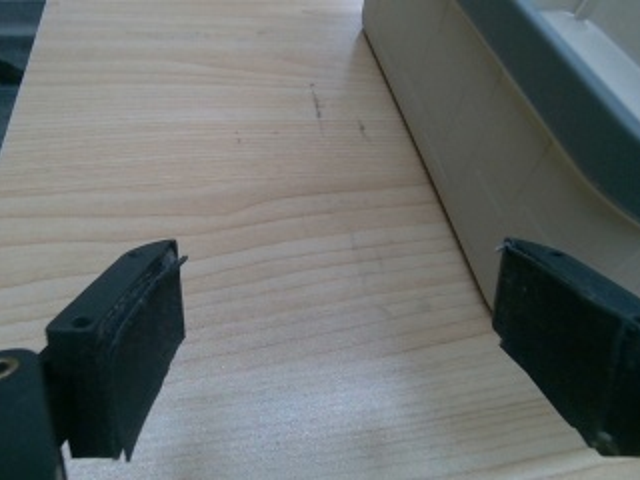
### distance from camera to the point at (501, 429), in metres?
roughly 0.145 m

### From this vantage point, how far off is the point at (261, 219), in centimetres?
roughly 18.2 cm

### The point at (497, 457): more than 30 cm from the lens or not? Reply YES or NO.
NO

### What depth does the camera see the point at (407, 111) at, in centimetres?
roughly 22.2 cm

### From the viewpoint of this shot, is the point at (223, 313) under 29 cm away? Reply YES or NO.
YES

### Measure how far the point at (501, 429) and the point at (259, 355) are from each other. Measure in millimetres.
roughly 83 mm

